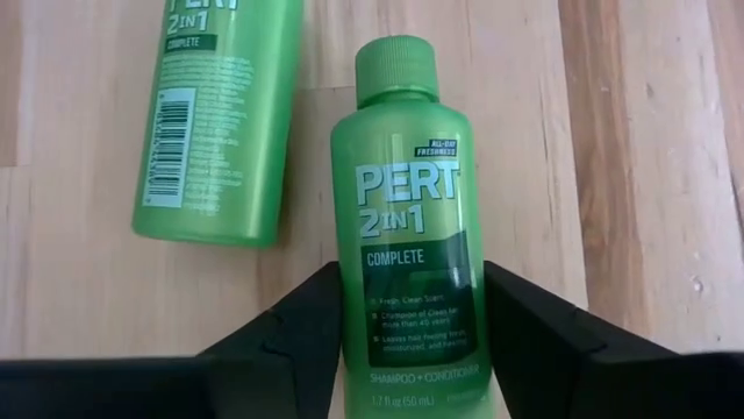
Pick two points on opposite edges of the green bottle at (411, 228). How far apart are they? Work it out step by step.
Real size: about 3.4 cm
Edge pixels: (337, 233), (479, 225)
Size in the image = sqrt((479 - 337)^2 + (233 - 225)^2) = 142 px
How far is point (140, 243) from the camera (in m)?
0.118
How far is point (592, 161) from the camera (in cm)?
11.2
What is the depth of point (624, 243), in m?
0.109
